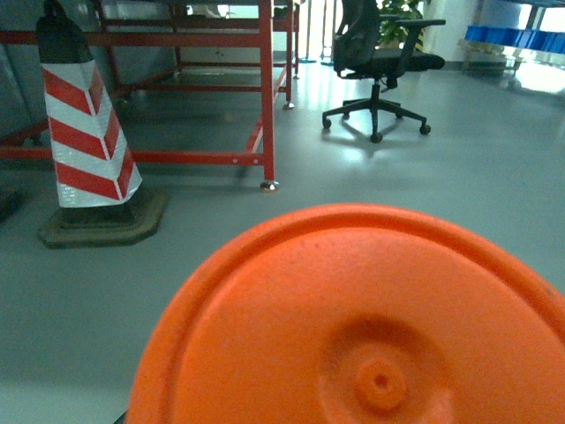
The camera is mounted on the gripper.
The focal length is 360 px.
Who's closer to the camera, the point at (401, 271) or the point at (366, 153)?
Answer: The point at (401, 271).
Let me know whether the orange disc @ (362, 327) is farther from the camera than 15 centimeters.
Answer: No.
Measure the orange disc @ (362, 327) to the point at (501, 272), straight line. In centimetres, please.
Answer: About 4.0 centimeters.
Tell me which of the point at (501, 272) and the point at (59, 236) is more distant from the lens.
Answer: The point at (59, 236).
